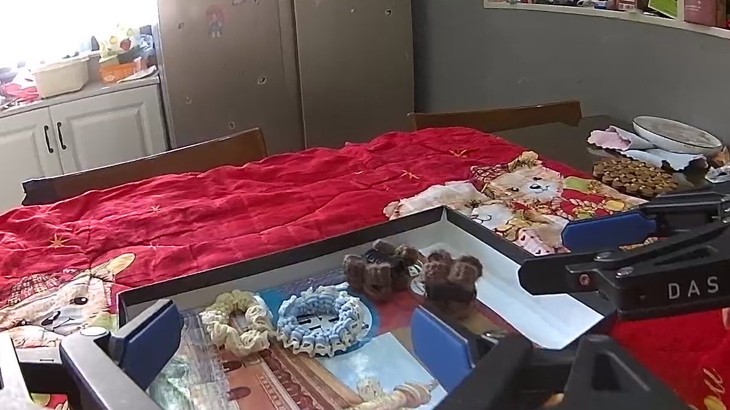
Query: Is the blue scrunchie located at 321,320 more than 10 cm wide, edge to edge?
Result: Nope
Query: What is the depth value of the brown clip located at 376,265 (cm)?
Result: 35.5 cm from the camera.
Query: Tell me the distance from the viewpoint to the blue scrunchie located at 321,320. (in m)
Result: I'd estimate 0.345 m.
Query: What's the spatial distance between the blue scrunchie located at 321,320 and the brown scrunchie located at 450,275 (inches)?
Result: That's roughly 4.1 in.
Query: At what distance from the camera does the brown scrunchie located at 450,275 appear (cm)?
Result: 31.0 cm from the camera.
